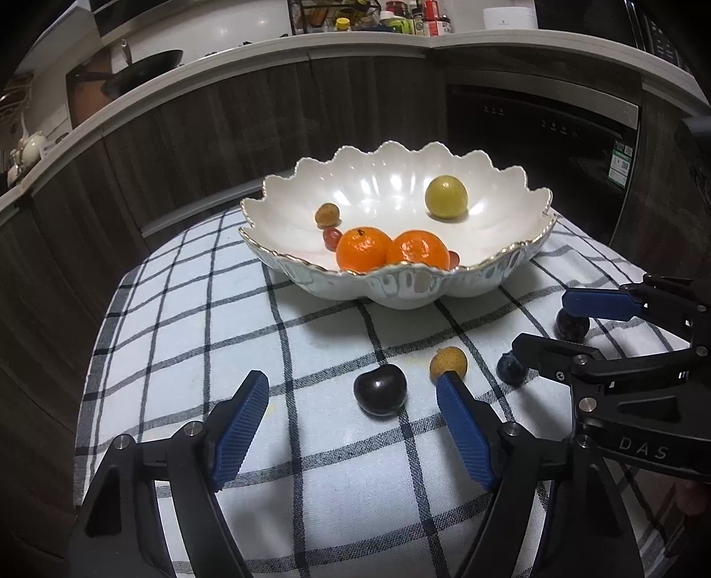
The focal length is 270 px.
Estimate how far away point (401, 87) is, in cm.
61.6
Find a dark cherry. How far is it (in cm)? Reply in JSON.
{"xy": [380, 390], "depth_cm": 13.5}
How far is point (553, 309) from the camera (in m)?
0.177
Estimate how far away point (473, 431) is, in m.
0.071
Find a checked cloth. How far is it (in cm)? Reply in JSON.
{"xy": [200, 320], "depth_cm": 21.5}
